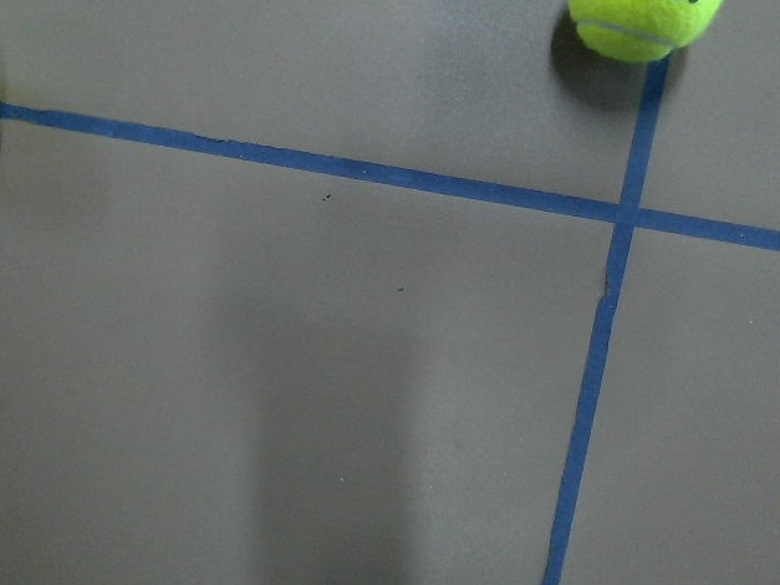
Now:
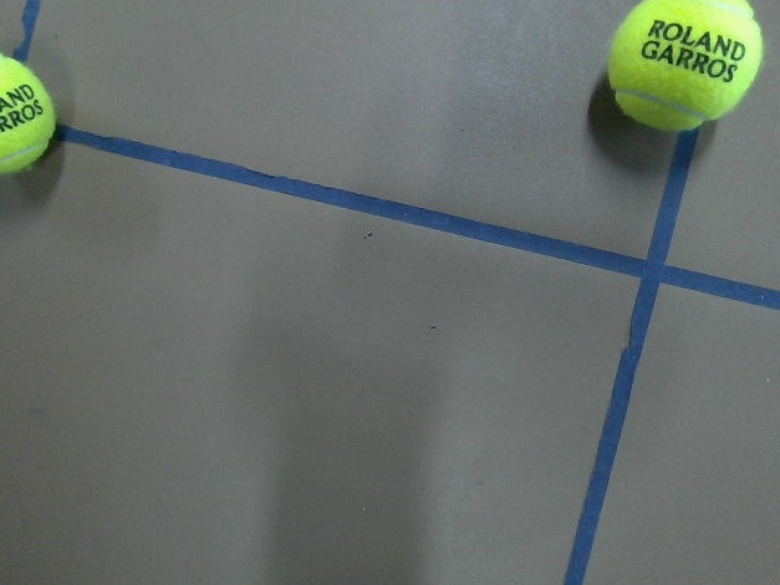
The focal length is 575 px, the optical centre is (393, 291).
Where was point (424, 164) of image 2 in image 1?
[380, 117]
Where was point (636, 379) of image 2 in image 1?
[614, 328]
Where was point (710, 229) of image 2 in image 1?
[685, 167]
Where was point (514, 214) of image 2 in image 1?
[478, 164]
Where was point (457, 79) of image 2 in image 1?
[409, 21]
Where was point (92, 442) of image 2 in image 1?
[59, 431]
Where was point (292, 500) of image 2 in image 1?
[269, 476]
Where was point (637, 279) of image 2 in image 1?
[610, 224]
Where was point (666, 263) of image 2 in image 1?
[640, 205]
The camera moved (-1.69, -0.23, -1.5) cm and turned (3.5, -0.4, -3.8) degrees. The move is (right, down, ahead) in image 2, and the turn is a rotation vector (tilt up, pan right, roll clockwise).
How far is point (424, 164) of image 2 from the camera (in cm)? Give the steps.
In image 1: (380, 117)
Lens distortion: small
With the camera's turn undone = (380, 117) rotated by (-3.5, 0.4, 3.8) degrees = (394, 154)
Parallax in x = 394 - 424 = -30 px
Pixels from centre = 394 - 393 = 1 px
Depth = (focal length · move right - pixels from centre · move ahead) / parallax = (575 · (-1.69) - 1 · (-1.5)) / (-30) = (-971.75 - (-1.5)) / (-30) = -970.25 / (-30) = 32.3 cm
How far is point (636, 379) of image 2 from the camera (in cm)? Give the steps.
In image 1: (614, 328)
Lens distortion: small
With the camera's turn undone = (614, 328) rotated by (-3.5, 0.4, 3.8) degrees = (616, 378)
Parallax in x = 616 - 636 = -20 px
Pixels from centre = 616 - 393 = 223 px
Depth = (focal length · move right - pixels from centre · move ahead) / parallax = (575 · (-1.69) - 223 · (-1.5)) / (-20) = (-971.75 - (-334.5)) / (-20) = -637.25 / (-20) = 31.9 cm
